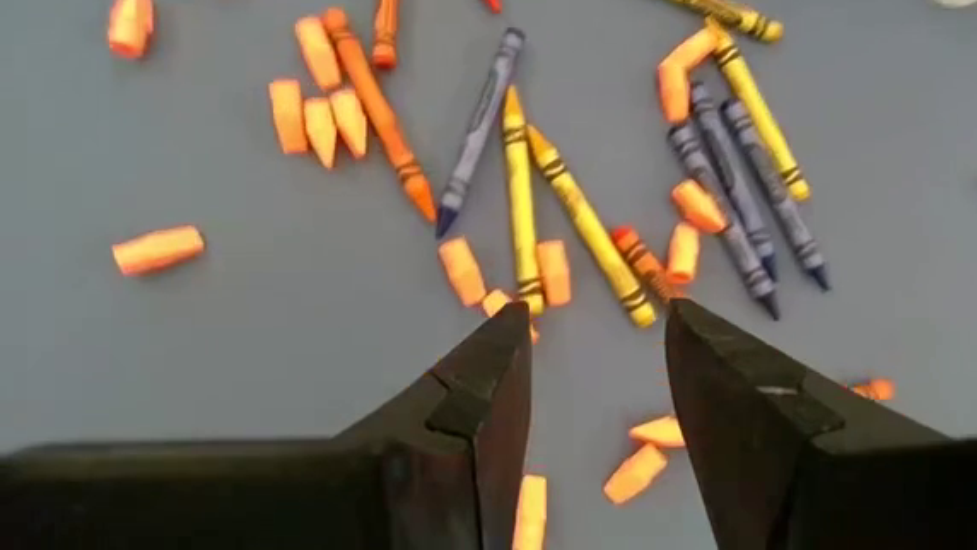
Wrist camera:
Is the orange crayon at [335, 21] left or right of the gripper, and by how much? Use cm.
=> Just about 9.2 cm to the left.
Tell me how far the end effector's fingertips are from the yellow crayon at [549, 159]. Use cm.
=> 12.4 cm.
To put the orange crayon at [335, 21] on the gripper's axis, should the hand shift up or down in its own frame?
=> Go up.
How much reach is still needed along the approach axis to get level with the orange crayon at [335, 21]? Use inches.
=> Still 5.3 in.
